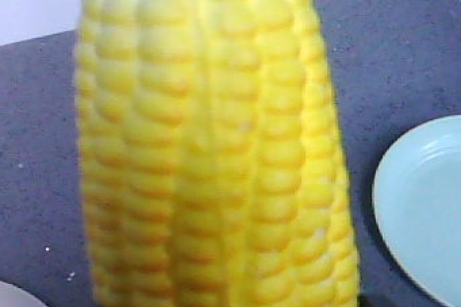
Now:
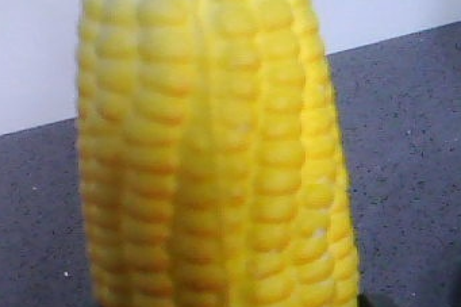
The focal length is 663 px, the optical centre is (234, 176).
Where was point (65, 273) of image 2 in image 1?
[19, 165]
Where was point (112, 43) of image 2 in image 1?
moved
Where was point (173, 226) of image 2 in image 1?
moved
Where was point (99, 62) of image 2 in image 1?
moved
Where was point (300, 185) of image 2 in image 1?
moved
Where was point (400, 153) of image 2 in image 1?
hidden
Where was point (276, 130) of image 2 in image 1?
moved
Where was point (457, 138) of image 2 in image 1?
[378, 54]
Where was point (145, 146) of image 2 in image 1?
moved
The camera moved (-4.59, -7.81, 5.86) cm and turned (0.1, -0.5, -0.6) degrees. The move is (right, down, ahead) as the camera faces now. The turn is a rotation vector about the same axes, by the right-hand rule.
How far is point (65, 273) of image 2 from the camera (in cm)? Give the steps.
In image 1: (19, 165)
Lens distortion: small
Corrected for the turn = (19, 165) rotated by (-0.1, 0.5, 0.6) degrees = (26, 164)
Disparity in y = 164 - 273 = -109 px
Pixels from centre = 164 - 176 = -12 px
Depth = (focal length * move down - pixels from centre * move ahead) / disparity = (663 * (-7.81) - (-12) * 5.86) / (-109) = (-5178.03 - (-70.32)) / (-109) = -5107.71 / (-109) = 46.9 cm
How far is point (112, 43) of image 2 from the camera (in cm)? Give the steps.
In image 1: it moved, so can't triangulate
Depth by eye ≈ 8.9 cm
